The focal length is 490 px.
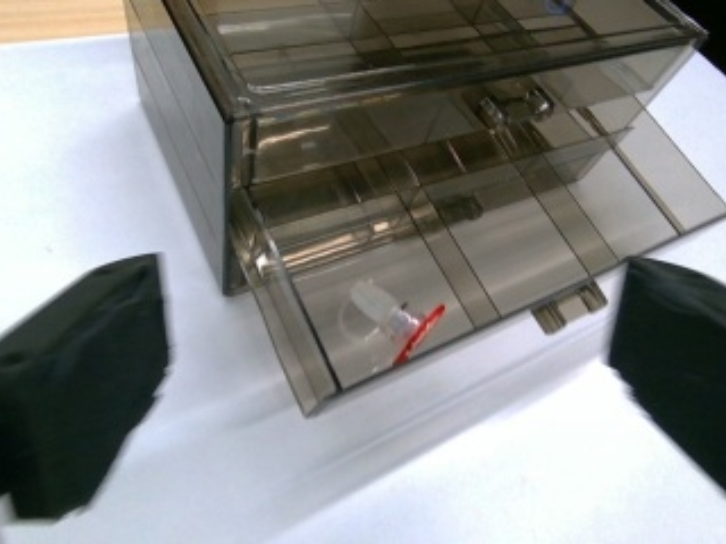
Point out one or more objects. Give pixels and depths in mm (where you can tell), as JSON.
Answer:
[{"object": "open drawer", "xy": [466, 284], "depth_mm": 249}, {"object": "red tag", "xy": [420, 336]}]

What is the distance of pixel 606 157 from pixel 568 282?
7.7cm

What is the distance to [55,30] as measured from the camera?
0.977ft

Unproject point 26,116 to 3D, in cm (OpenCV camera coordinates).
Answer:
(-17.0, -7.9, 24.5)

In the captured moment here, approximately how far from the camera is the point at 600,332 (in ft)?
0.840

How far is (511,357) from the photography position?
0.236m

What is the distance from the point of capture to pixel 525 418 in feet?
0.725

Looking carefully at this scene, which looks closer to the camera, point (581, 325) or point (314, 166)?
point (314, 166)

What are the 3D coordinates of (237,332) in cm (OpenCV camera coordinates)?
(-5.4, 2.6, 21.2)

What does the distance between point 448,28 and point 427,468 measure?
0.678 ft

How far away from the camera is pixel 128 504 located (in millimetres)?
170

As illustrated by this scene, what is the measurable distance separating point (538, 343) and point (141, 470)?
18.3cm

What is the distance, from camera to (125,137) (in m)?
0.252

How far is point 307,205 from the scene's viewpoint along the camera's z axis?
0.195 meters

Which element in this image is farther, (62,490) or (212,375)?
(212,375)

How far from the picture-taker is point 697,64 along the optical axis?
44.1 cm

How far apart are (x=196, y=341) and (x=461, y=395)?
11.8cm

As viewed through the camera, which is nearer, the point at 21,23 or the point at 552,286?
the point at 552,286
